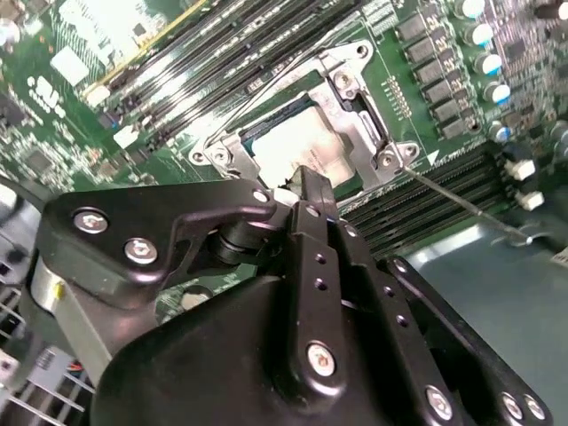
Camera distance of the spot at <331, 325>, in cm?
Roughly 7.4 cm.
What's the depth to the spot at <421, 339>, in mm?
Somewhere near 84 mm.
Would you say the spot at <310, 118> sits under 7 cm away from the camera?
No
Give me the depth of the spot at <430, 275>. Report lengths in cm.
Roughly 20.4 cm.
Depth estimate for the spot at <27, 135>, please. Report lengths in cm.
18.1 cm or so.
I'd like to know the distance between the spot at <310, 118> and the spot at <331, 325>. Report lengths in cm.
~11.4 cm
